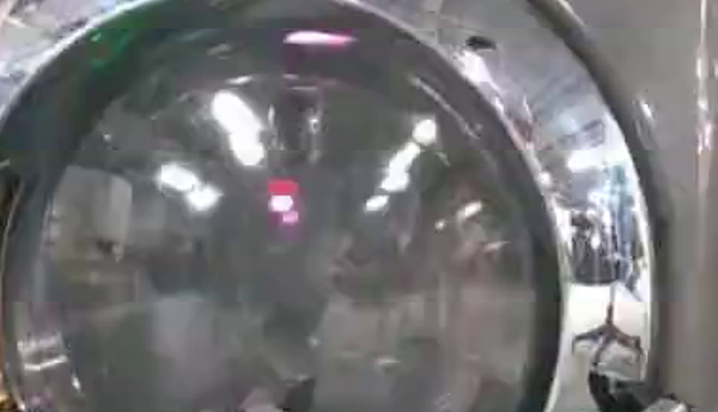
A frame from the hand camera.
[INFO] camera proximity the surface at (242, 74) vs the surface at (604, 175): surface at (604, 175)
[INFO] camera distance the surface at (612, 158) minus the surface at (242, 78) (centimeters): -7.8
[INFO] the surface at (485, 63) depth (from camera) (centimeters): 44.7
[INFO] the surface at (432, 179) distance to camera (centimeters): 47.0
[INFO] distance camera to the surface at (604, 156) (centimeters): 43.0
